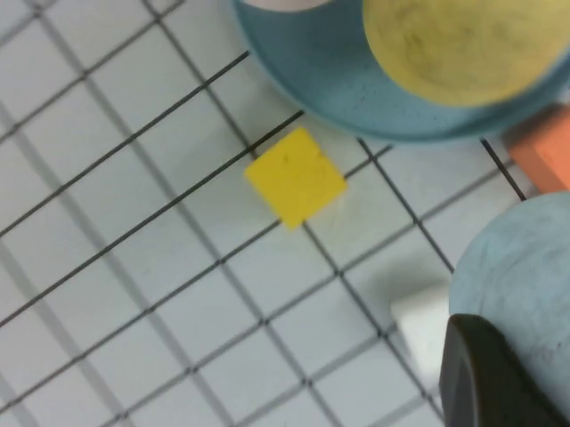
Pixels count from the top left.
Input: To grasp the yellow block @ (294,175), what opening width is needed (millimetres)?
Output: The yellow block @ (294,175): about 35 millimetres.
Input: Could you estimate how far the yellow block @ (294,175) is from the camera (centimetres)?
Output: 25.2 centimetres from the camera.
